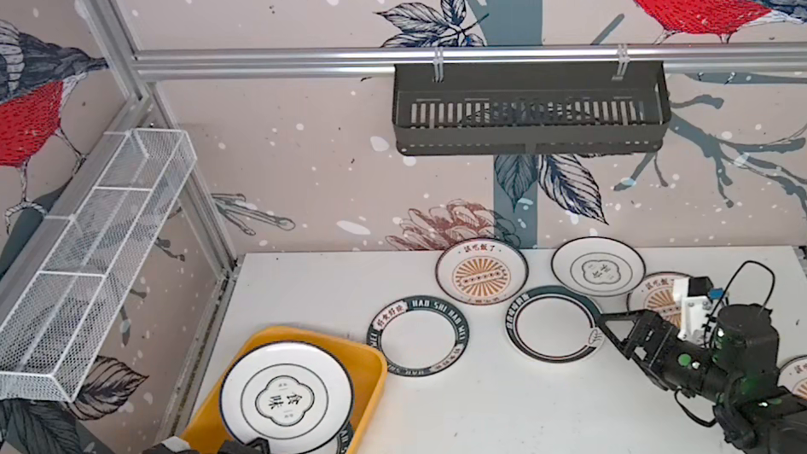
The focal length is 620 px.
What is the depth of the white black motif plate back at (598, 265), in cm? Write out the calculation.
Actual span ≈ 19.4 cm
Edges: (548, 265), (649, 265)
Apparent span = 649 - 548 = 101 px
Distance from the camera = focal length * actual span / apparent span = 620 * 19.4 / 101 = 119.1 cm
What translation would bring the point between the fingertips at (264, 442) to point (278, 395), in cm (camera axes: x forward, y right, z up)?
4.2, 0.5, 5.7
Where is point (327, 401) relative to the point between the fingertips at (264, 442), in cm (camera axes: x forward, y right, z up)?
5.8, 7.0, 4.6
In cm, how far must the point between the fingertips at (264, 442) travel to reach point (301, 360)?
13.5
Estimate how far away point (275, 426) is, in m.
0.854
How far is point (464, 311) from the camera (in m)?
1.127
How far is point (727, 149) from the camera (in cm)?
110.2
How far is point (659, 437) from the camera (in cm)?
95.7
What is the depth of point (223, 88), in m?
0.997
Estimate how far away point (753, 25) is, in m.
0.937
